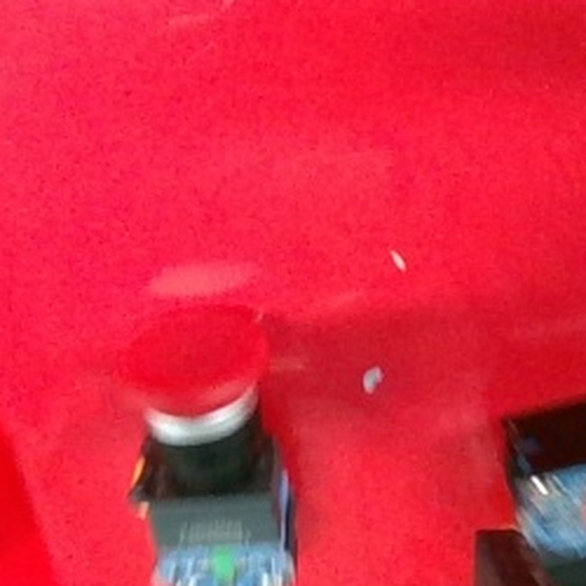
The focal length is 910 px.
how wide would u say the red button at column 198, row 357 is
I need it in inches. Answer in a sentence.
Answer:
To fit around the red button at column 198, row 357, the fingers should spread 1.6 in.
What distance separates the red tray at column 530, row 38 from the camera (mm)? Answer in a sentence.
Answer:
The estimated depth of the red tray at column 530, row 38 from the camera is 206 mm.
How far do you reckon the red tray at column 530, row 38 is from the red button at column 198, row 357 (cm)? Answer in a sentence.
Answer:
The segment joining the red tray at column 530, row 38 and the red button at column 198, row 357 has a length of 11.4 cm.
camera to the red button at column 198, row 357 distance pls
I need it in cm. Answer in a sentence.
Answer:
Measured from the camera, the red button at column 198, row 357 is 23.9 cm away.
